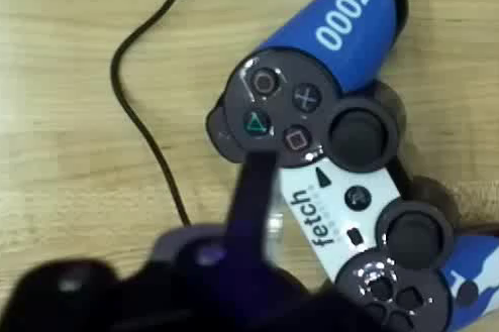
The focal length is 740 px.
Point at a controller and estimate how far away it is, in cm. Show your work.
Location: (305, 107)
Edge pixels: (284, 25), (456, 330)
Span in pixels = sqrt((456 - 284)**2 + (330 - 25)**2) = 350 px
Real span ~ 13.7 cm
Distance from the camera = focal length * real span / span in pixels = 740 * 13.7 / 350 = 29.0 cm
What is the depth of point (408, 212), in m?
0.282
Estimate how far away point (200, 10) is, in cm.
32.4
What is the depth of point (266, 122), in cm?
28.4
